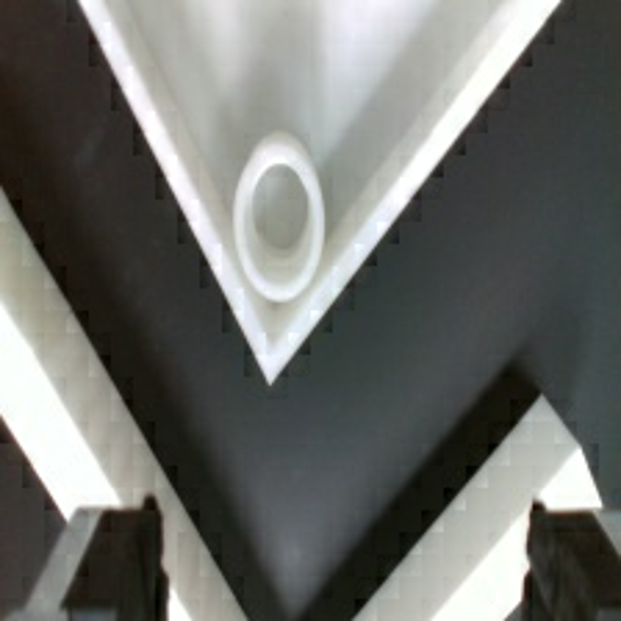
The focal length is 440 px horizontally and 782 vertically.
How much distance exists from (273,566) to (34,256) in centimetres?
13.0

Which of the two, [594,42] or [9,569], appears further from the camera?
[9,569]

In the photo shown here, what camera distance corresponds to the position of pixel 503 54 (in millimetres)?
146

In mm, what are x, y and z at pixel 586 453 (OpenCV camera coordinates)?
(129, 40, 209)

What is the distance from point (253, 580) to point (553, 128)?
17.6 centimetres

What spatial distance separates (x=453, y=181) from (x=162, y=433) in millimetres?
142

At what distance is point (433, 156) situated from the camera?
15.0 cm

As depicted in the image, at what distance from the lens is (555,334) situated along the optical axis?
198 mm

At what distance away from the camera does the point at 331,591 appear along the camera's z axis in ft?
0.71

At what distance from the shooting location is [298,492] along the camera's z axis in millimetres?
206

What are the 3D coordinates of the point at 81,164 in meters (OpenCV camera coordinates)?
(-0.094, -0.032, 0.178)

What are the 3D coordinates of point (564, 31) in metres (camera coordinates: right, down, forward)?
(0.100, -0.062, 0.177)

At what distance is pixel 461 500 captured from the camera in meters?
0.20

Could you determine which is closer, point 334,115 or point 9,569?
point 334,115

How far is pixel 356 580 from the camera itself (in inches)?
8.49

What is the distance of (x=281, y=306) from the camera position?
0.558 feet

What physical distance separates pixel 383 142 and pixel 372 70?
0.055 ft

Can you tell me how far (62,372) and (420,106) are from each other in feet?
0.51

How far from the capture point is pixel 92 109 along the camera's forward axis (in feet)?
0.57

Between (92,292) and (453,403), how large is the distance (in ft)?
0.53
